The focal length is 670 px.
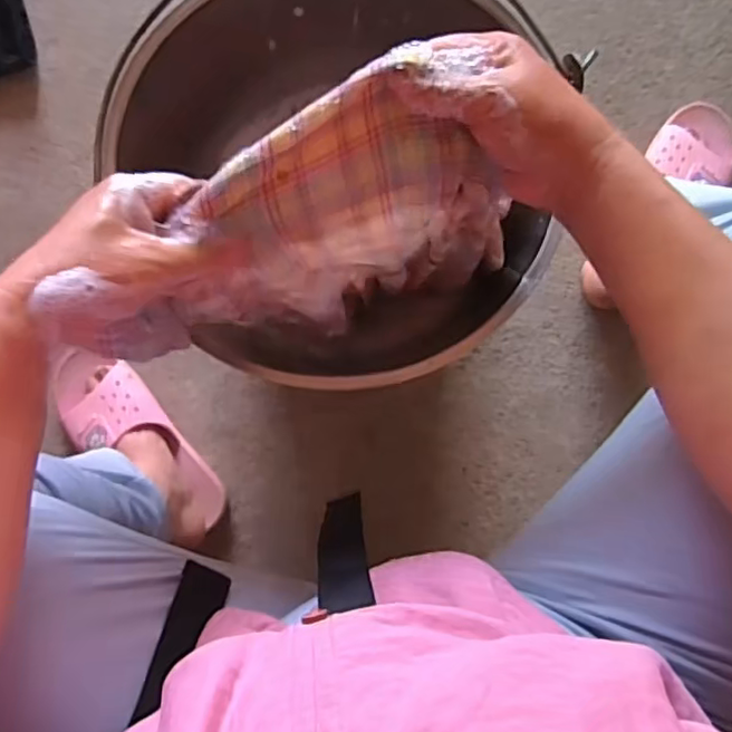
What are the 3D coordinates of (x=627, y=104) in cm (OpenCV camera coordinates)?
(29.8, -29.8, 76.4)

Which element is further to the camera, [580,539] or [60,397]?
[60,397]

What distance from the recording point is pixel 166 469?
0.68 metres

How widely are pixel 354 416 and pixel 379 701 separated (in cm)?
51.4

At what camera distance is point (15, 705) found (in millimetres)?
329

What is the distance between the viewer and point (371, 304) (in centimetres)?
61.0

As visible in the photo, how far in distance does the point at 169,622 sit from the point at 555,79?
368mm

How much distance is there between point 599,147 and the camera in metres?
0.33

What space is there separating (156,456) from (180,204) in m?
0.39

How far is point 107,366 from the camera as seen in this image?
2.423ft

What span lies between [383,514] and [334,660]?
0.48m

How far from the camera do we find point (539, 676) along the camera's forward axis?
0.25m

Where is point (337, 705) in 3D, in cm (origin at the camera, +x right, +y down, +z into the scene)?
(-1.1, 12.7, 25.1)

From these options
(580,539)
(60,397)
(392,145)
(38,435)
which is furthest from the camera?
(60,397)

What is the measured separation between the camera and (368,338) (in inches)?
24.57

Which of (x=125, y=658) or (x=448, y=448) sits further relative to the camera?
(x=448, y=448)

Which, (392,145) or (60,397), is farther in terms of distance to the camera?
(60,397)

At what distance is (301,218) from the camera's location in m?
0.38

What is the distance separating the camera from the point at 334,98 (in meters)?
0.34

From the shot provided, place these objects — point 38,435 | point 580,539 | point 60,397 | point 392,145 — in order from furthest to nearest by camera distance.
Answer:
point 60,397
point 580,539
point 392,145
point 38,435

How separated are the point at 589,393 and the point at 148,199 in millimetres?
567

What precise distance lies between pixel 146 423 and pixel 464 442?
0.35 metres

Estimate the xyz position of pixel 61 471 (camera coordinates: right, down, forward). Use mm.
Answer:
(-212, 74, 468)
